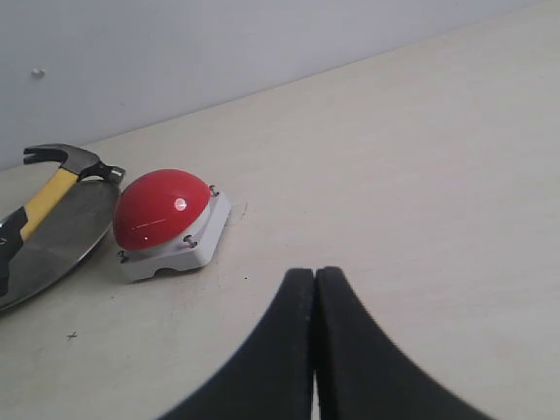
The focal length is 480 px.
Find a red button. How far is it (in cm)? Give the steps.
Location: (165, 200)
Edges: (114, 221), (209, 190)
Apparent span = √((209 - 114)² + (221 - 190)²) = 100 px
Actual span ≈ 8.7 cm
Distance from the camera = focal length · actual span / apparent span = 480 · 8.7 / 100 = 41.8 cm
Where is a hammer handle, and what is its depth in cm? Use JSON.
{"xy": [54, 189], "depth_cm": 49.0}
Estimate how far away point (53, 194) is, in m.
0.489
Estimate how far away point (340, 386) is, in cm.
7.1
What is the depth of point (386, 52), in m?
0.672
